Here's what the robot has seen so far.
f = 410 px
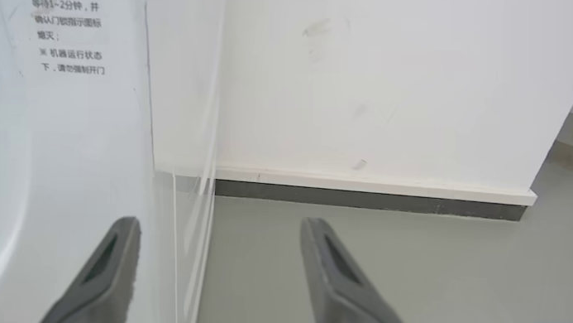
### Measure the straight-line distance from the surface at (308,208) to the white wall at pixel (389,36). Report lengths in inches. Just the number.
14.7

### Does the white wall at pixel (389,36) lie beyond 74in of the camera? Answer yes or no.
no

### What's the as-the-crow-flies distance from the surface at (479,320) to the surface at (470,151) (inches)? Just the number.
13.5

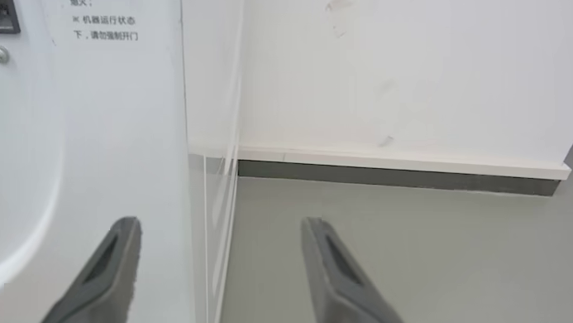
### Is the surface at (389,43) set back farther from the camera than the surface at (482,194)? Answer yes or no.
no

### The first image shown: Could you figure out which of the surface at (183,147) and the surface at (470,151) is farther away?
surface at (470,151)

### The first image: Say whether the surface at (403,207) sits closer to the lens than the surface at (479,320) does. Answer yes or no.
no

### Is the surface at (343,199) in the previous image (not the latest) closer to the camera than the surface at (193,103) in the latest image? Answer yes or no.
no

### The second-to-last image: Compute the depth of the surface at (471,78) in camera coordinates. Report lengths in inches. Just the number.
33.1

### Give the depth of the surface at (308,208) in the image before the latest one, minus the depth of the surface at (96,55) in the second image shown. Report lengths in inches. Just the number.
29.4

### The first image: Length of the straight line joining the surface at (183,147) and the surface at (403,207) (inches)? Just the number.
29.3

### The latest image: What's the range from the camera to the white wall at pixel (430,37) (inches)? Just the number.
31.7

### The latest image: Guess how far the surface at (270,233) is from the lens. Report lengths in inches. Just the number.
31.2

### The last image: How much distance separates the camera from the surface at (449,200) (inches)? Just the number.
36.8

